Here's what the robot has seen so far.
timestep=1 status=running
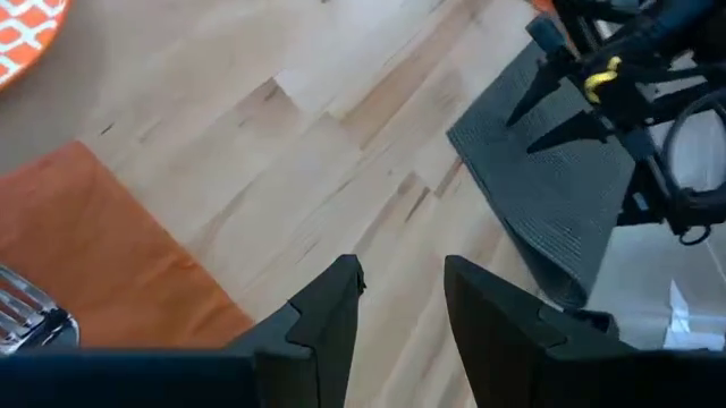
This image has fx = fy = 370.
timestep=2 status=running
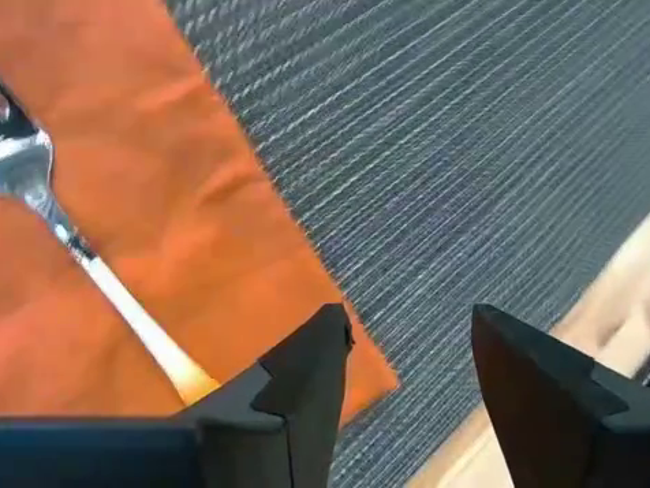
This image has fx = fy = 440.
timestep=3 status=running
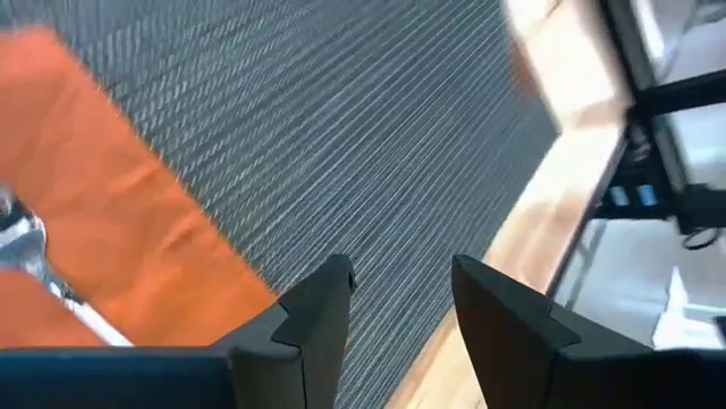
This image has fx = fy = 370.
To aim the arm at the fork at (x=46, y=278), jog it 16 cm to the left and 3 cm down.
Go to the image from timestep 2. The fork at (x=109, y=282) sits 12 cm from the gripper's fingertips.
